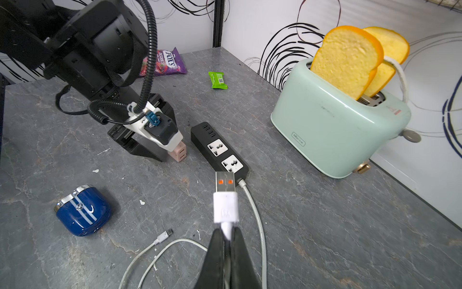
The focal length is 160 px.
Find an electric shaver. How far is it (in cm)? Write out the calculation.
Location: (83, 211)
Edges: (70, 194), (98, 229)
Apparent span = √((98 - 70)² + (229 - 194)²) = 45 px
Physical span ≈ 6.9 cm
Distance from the camera = focal length × physical span / apparent span = 160 × 6.9 / 45 = 24.5 cm
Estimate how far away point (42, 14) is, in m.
0.175
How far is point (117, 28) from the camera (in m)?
0.190
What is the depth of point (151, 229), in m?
0.271
